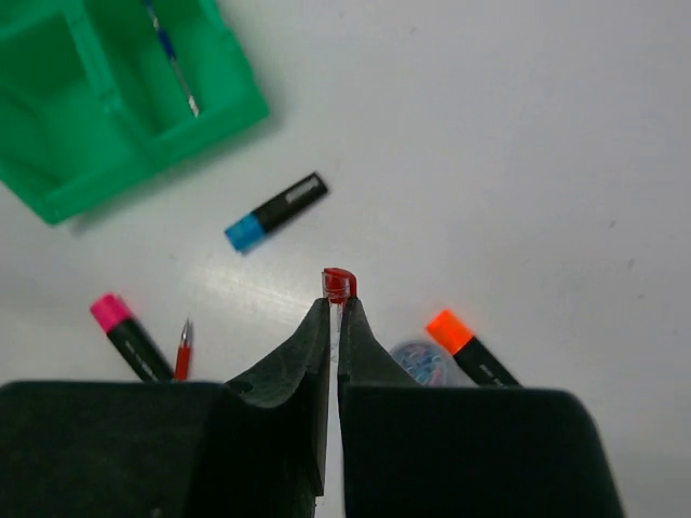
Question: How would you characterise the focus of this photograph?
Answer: The image is somewhat soft, with slight blur on the objects lying on the surface.

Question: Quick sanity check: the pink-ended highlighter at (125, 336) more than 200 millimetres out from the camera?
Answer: yes

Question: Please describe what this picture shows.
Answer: A dark gripper holds a slender, red-tipped object above a white surface on which there are markers with coloured caps, a red pen, a round clear container and a green tray with a pen inside.

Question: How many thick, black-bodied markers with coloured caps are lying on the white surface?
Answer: Three markers.

